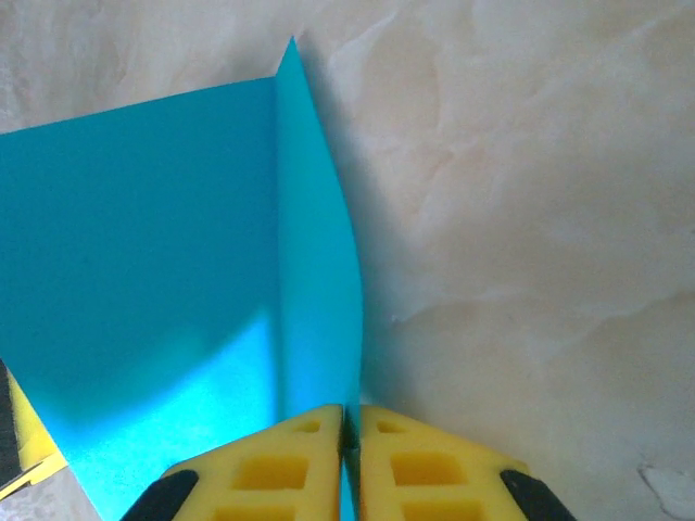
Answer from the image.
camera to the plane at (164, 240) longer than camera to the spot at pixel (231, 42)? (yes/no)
No.

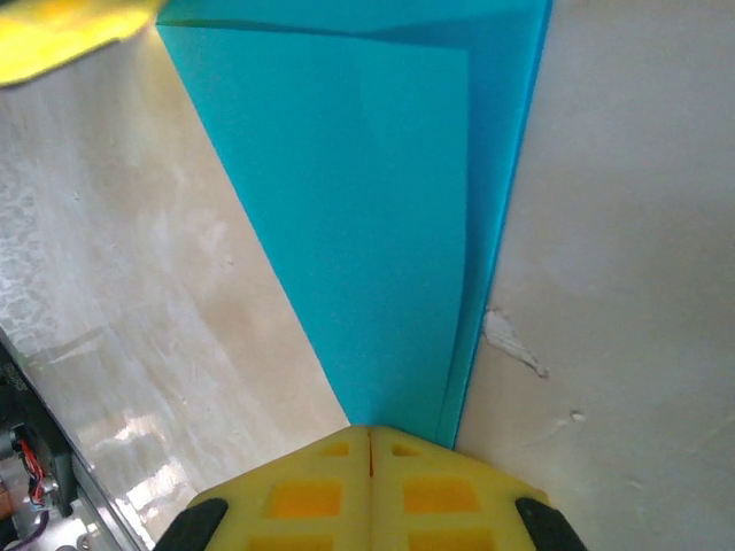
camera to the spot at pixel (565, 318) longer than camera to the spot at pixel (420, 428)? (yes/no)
No.

